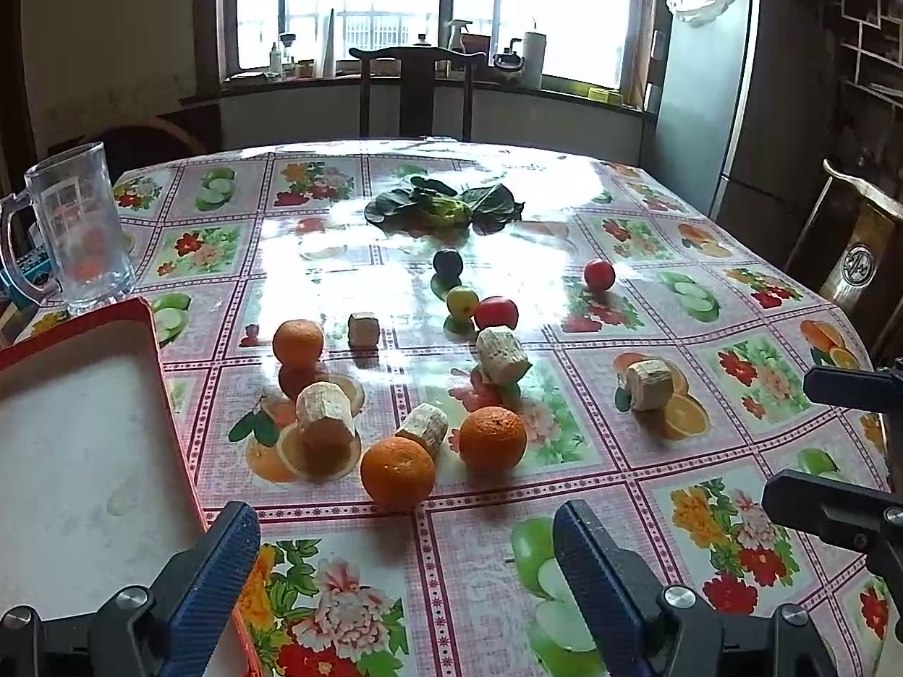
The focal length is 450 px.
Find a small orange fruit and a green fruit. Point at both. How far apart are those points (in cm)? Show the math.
Small orange fruit: at (493, 435), depth ≈ 22.0 cm
Green fruit: at (533, 550), depth ≈ 20.1 cm
Offset across the image ≈ 5.8 cm
Depth offset = 22.0 - 20.1 = 1.9 cm
Straight-line distance = sqrt(offset across the image^2 + depth offset^2) = sqrt(5.8^2 + 1.9^2) = 6.1 cm
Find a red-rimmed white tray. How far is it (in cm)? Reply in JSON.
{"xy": [55, 491], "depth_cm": 20.3}
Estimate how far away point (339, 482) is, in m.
0.229
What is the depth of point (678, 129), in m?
1.305
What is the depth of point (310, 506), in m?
0.217
